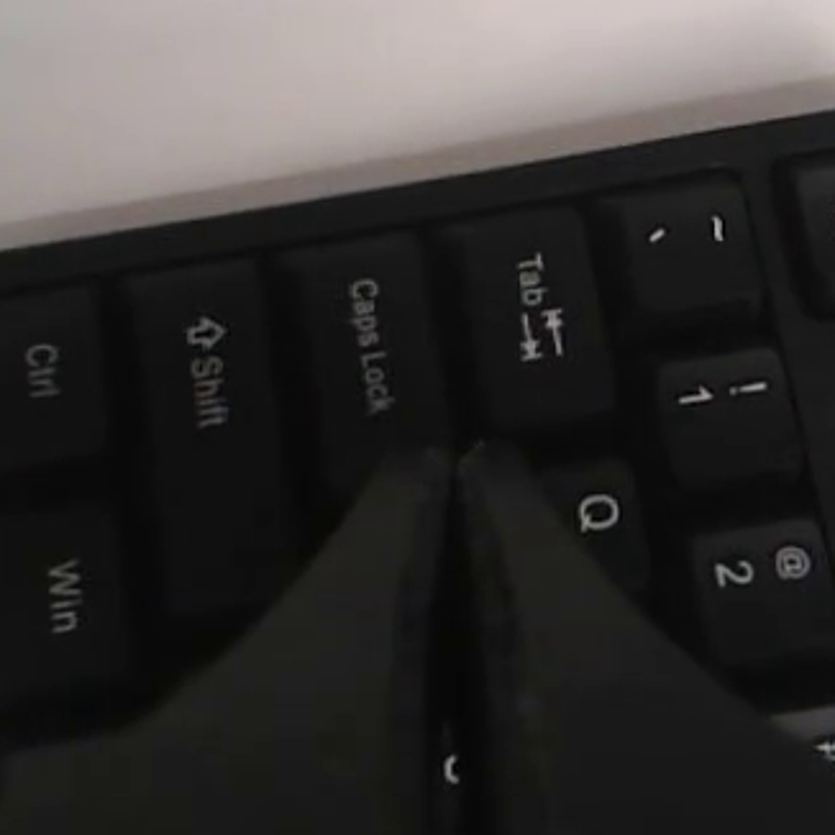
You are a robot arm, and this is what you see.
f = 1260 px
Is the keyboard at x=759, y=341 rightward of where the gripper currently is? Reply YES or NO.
YES
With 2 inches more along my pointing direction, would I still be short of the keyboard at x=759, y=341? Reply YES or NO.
NO
